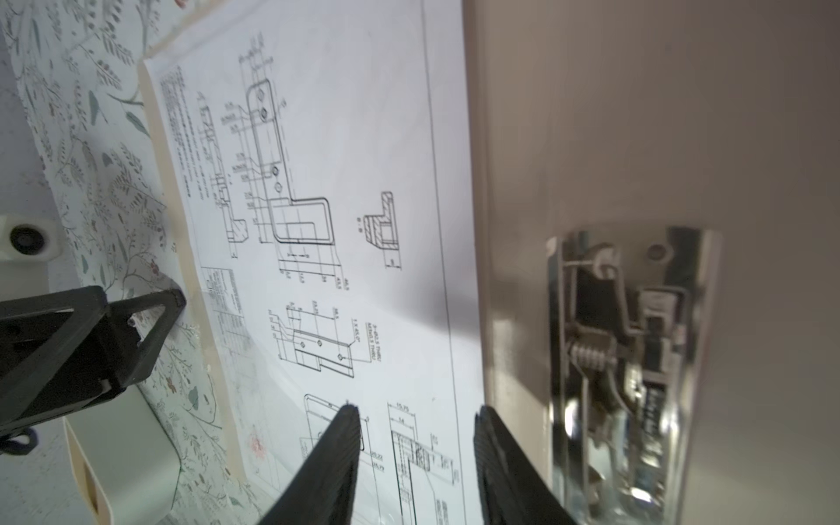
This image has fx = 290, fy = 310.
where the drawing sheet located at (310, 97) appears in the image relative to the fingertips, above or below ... above
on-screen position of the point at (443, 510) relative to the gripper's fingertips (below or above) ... below
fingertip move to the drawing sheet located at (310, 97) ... left 43 mm, up 88 mm and forward 77 mm
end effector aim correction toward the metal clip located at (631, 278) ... right 62 mm and up 45 mm
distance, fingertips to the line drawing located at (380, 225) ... 69 mm
